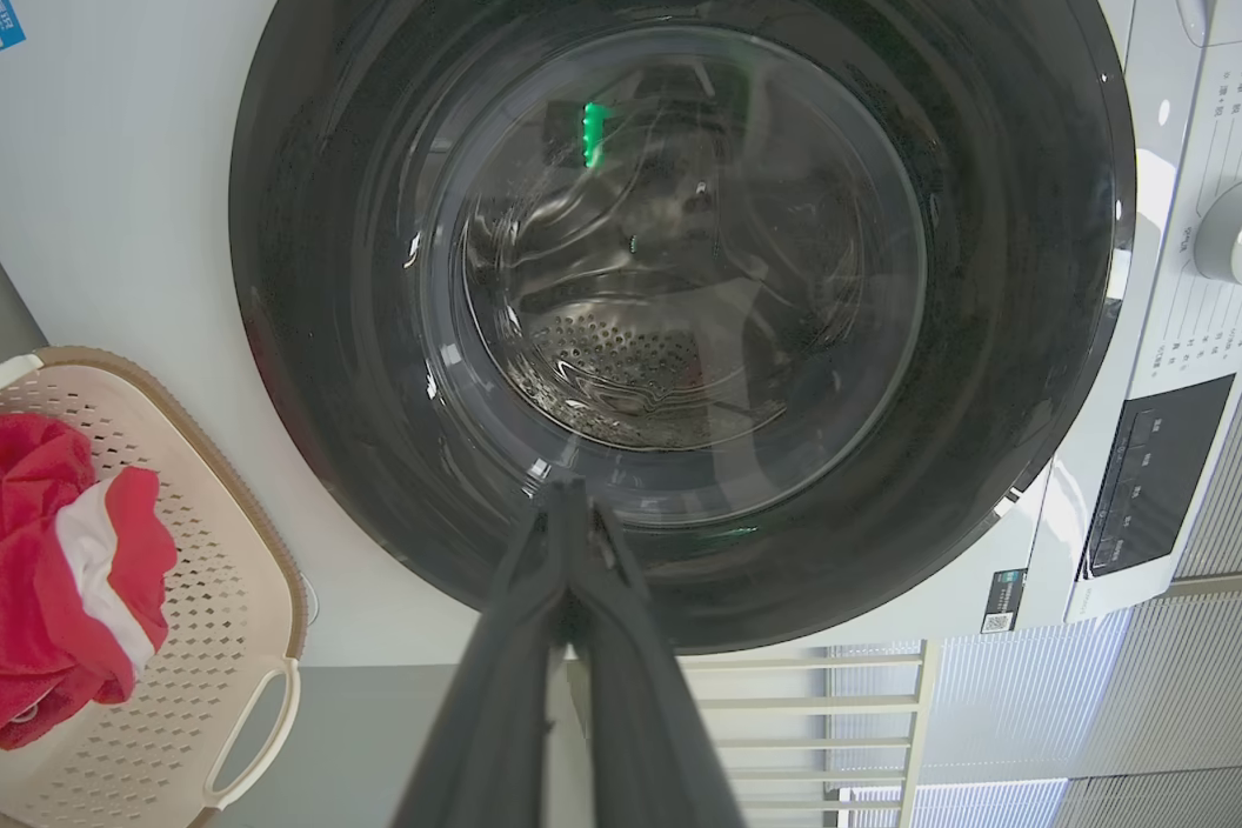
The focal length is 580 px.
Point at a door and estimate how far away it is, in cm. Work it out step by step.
Pixel: (1008, 339)
Edges: (244, 320), (1112, 320)
Span in the image = 1112 - 244 = 868 px
True span: about 44.5 cm
Depth = focal length * true span / span in the image = 580 * 44.5 / 868 = 29.7 cm
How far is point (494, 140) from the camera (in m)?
0.300
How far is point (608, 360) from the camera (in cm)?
37.4
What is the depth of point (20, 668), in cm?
27.6
